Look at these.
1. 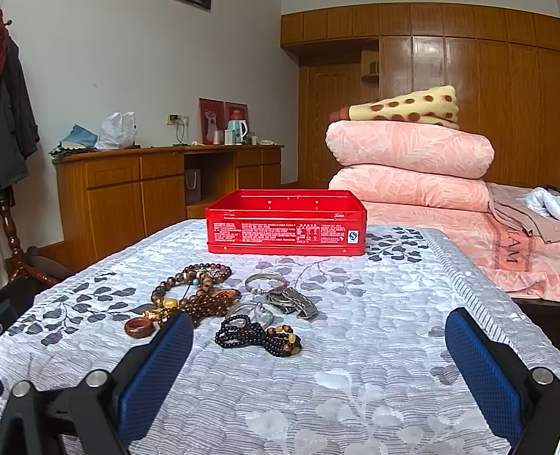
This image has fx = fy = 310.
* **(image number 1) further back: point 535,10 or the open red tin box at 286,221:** point 535,10
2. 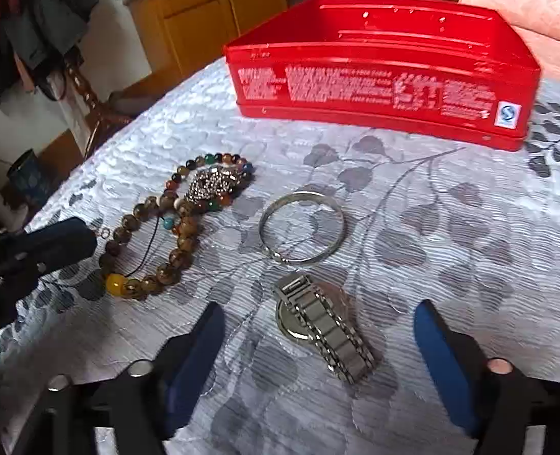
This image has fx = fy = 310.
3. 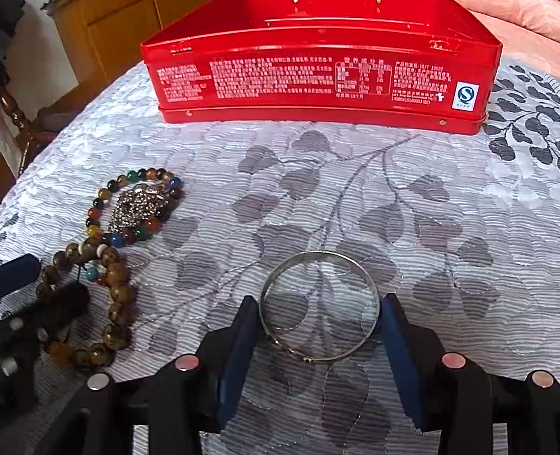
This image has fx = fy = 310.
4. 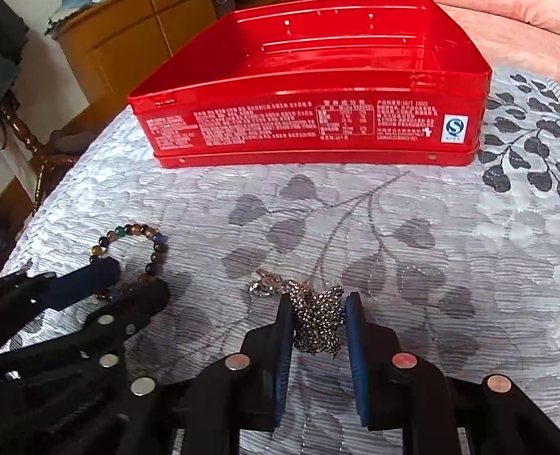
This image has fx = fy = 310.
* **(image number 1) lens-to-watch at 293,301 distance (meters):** 0.30
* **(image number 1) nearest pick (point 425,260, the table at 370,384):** table at 370,384
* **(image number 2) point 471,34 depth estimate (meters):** 0.28
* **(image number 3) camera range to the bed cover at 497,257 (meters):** 0.12
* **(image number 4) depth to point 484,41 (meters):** 0.45
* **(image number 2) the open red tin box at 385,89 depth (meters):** 0.19
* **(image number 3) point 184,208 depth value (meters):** 0.17
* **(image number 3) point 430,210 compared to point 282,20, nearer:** point 430,210
